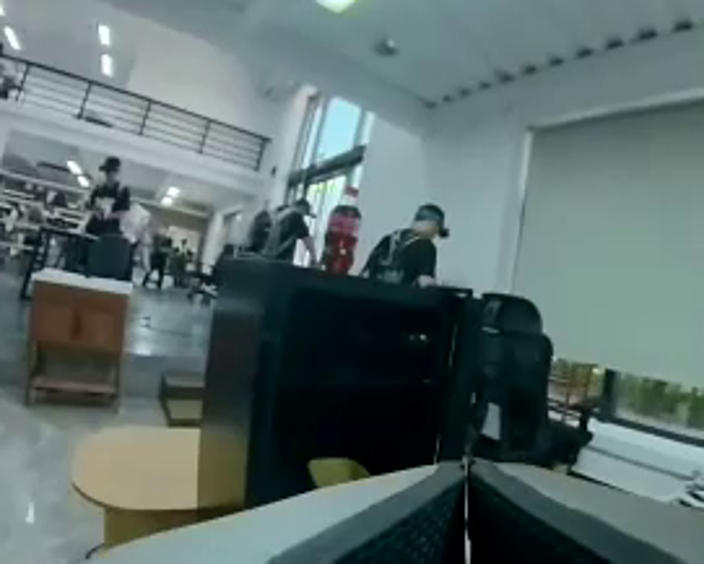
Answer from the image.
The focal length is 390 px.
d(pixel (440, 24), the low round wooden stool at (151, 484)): 290 cm.
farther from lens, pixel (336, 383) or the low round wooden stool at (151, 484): The low round wooden stool at (151, 484).
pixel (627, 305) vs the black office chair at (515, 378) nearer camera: The black office chair at (515, 378).
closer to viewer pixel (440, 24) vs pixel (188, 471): Pixel (188, 471).
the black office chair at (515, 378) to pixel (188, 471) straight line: 118 cm.
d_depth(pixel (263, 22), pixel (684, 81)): 112 cm.
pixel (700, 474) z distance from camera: 131 cm.
